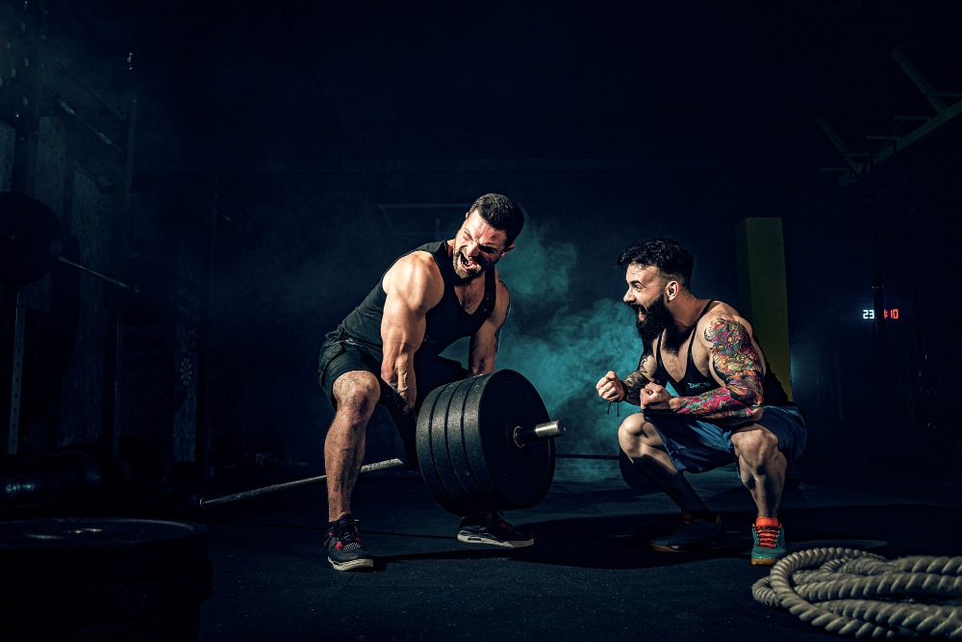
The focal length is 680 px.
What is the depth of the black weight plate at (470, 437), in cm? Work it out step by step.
Edge pixels: (468, 379), (469, 516)
True size ≈ 38.9 cm
Size in pixels = sqrt((469 - 468)^2 + (516 - 379)^2) = 137 px
Distance = focal length * true size / size in pixels = 680 * 38.9 / 137 = 193.1 cm
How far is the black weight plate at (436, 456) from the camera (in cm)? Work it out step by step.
Edge pixels: (447, 384), (446, 511)
True size ≈ 37.0 cm
Size in pixels = sqrt((447 - 446)^2 + (511 - 384)^2) = 127 px
Distance = focal length * true size / size in pixels = 680 * 37.0 / 127 = 198.1 cm
